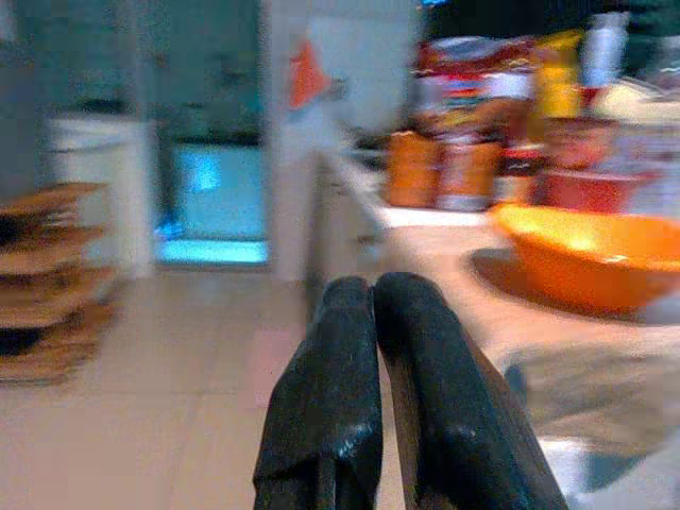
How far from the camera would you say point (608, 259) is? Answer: 28.4 cm
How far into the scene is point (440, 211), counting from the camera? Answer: 67.0 cm
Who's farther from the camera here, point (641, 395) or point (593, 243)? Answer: point (593, 243)
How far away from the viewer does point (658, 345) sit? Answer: 27.8 cm
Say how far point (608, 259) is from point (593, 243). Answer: 13.8 cm
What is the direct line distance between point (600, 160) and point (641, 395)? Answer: 40.9 cm
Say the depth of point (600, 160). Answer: 58.9 cm
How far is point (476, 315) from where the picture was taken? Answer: 31.0 cm
